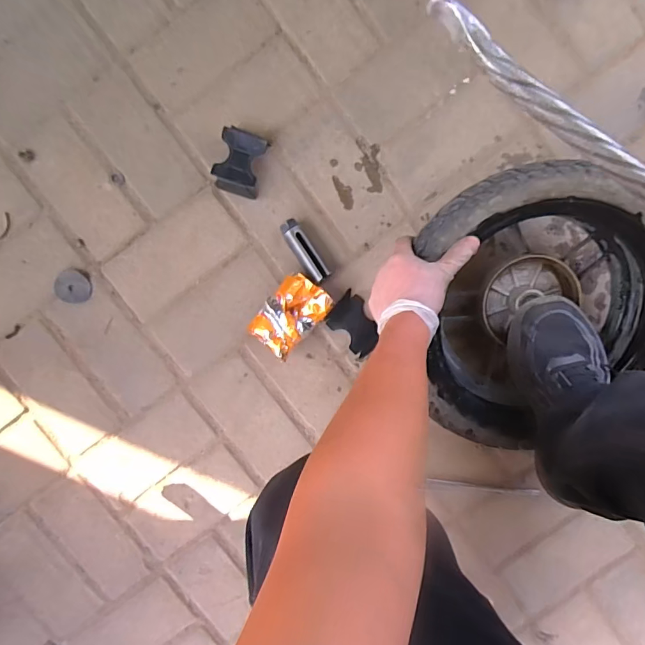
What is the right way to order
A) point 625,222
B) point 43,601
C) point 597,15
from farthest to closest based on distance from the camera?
point 43,601, point 597,15, point 625,222

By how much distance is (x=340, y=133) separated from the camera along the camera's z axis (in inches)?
23.59

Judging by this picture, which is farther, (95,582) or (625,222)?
(95,582)

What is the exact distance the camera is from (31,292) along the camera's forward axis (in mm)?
625

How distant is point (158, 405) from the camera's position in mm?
618

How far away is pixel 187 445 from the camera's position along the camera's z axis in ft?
2.011

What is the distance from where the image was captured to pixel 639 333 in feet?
1.609

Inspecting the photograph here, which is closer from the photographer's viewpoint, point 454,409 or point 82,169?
point 454,409

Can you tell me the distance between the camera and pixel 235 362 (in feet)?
1.998

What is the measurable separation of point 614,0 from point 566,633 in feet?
2.953

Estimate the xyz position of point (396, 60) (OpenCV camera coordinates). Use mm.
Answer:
(102, -348, 587)

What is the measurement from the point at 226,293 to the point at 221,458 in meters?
0.242

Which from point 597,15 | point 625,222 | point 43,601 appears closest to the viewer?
point 625,222

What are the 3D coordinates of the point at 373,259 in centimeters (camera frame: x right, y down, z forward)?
(7.4, -8.6, 59.4)

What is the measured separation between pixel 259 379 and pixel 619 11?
69.5 centimetres

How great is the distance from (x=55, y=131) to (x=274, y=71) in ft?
1.002

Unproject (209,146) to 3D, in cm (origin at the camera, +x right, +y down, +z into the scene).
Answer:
(-15.1, -23.6, 60.6)

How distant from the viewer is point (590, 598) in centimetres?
57.0

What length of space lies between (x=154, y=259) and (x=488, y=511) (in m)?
0.602

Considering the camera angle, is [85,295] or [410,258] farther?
[85,295]

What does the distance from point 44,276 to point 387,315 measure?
49.3cm

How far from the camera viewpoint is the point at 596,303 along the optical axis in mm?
573

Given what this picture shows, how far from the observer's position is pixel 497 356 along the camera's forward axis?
55.2 centimetres
